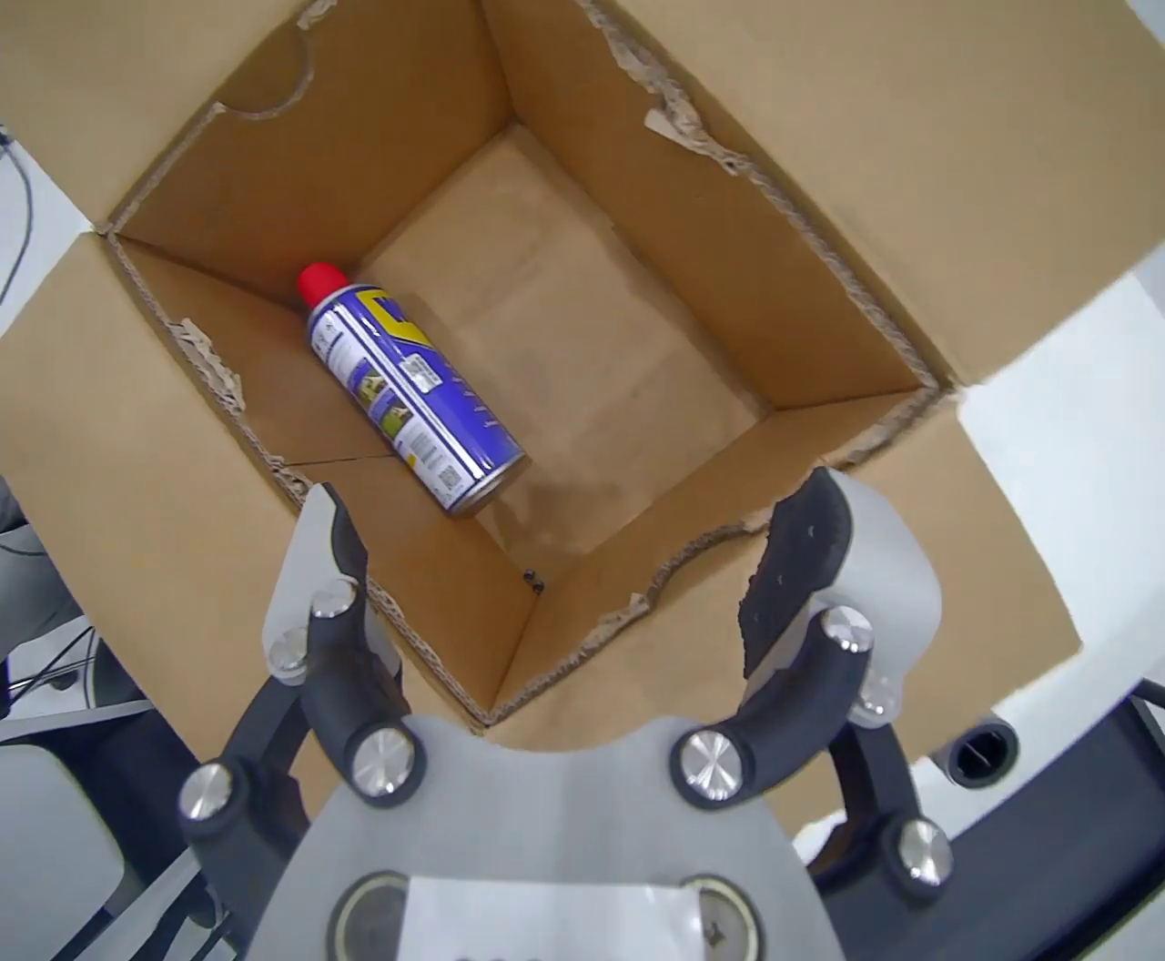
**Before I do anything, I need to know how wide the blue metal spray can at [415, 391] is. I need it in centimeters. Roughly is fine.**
roughly 6 centimeters

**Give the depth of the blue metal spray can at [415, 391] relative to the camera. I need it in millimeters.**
268 millimeters, roughly.

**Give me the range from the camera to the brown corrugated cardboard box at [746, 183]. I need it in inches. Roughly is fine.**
It's roughly 6 inches from the lens.

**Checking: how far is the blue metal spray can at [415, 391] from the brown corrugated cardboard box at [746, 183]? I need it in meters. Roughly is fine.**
Roughly 0.21 meters in a straight line.

